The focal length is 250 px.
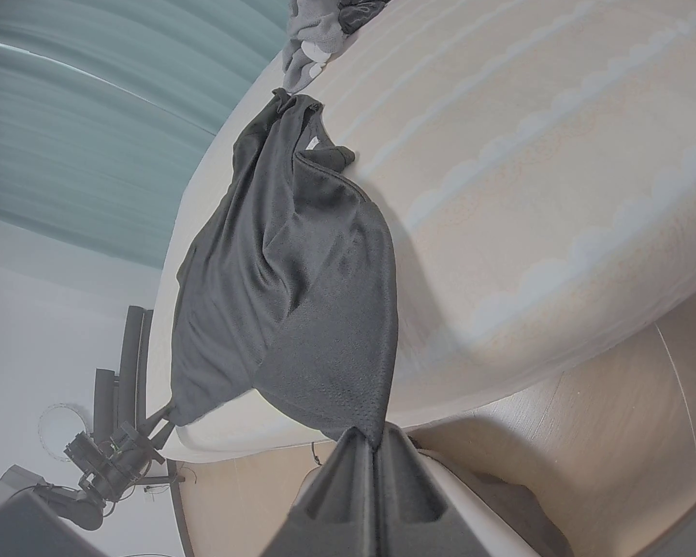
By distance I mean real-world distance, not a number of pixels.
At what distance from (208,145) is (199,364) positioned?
1749mm

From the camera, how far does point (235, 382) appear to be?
10.33 inches

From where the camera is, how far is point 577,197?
0.090 m

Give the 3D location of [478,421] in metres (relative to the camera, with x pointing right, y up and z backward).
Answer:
(0.261, -0.287, -0.415)

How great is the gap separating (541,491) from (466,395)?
421 millimetres

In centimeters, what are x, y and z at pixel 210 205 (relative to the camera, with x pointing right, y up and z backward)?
(-35.3, 18.8, -59.0)

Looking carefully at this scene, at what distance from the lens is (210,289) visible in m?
0.373

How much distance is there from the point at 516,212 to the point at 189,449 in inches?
24.53

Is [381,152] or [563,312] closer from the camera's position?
[563,312]

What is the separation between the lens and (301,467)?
709mm

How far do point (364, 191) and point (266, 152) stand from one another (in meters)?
0.273

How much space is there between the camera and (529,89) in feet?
0.380

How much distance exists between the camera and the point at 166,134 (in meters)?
1.344

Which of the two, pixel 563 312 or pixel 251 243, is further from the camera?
pixel 251 243

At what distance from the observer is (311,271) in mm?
200

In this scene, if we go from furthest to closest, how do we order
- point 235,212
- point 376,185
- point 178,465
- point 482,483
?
point 178,465, point 235,212, point 482,483, point 376,185

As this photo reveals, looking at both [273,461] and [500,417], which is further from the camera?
[273,461]

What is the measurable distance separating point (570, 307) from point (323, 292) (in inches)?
5.84

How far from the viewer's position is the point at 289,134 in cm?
33.3

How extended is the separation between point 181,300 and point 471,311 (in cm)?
57.8

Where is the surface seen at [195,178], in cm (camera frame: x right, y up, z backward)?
(-78.2, 52.0, -114.2)

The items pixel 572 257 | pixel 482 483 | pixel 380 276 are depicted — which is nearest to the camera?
pixel 572 257

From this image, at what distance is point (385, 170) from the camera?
18.5 cm
